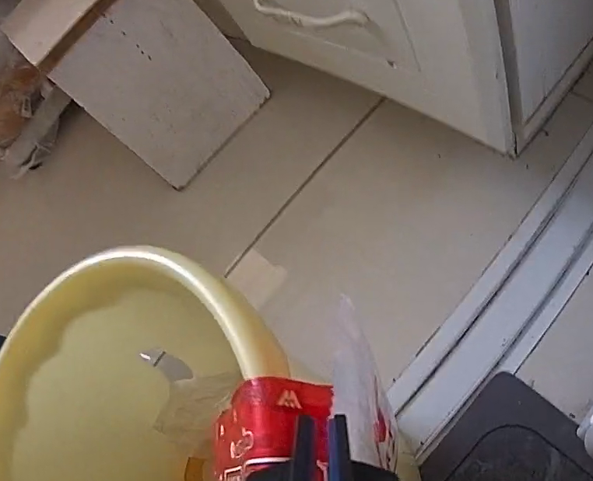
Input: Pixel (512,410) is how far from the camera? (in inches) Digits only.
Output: 12.6
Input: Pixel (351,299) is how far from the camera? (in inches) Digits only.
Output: 16.9
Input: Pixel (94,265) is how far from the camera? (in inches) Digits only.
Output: 8.3
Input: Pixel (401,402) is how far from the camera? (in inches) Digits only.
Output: 14.5
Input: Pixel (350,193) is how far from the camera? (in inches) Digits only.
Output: 18.8
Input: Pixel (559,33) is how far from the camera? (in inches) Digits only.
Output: 11.4
